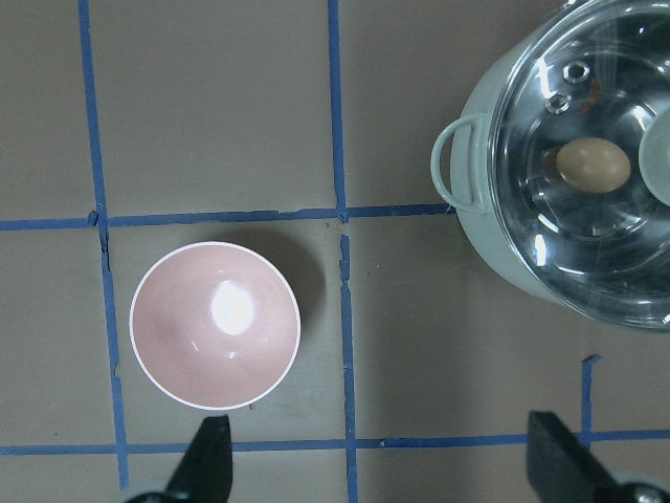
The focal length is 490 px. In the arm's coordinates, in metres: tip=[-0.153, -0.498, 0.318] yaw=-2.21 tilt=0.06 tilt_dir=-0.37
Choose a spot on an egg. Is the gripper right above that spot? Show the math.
Egg: at (594, 167)
Where the gripper would land: (358, 294)
Error right in the picture ≈ 0.186 m
Error up in the picture ≈ 0.108 m
Picture right, in the arm's axes = (cos(yaw), sin(yaw)) = (cos(-2.21), sin(-2.21)) = (-0.597, -0.803)
Picture up, in the arm's axes = (-sin(yaw), cos(yaw)) = (0.803, -0.597)
Move = error right × picture right + error up × picture up = 0.186 × (-0.597, -0.803) + 0.108 × (0.803, -0.597) = (-0.024, -0.214) m
New position = tip + move = (-0.153, -0.498) + (-0.024, -0.214) = (-0.177, -0.712) m
Distance to move = √((-0.024)² + (-0.214)²) = 0.215 m
Lined up (within 0.02 m)? 0.215 ≥ 0.02, so no
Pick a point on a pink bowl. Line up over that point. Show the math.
Pink bowl: at (215, 316)
Where the gripper would land: (358, 294)
Error right in the picture ≈ -0.142 m
Error up in the picture ≈ -0.018 m
Picture right, in the arm's axes = (cos(yaw), sin(yaw)) = (cos(-2.21), sin(-2.21)) = (-0.597, -0.803)
Picture up, in the arm's axes = (-sin(yaw), cos(yaw)) = (0.803, -0.597)
Move = error right × picture right + error up × picture up = -0.142 × (-0.597, -0.803) + (-0.018) × (0.803, -0.597) = (0.070, 0.125) m
New position = tip + move = (-0.153, -0.498) + (0.070, 0.125) = (-0.083, -0.373) m
Distance to move = √(0.070² + 0.125²) = 0.143 m
Lined up before the move (within 0.02 m)? 0.143 ≥ 0.02, so no
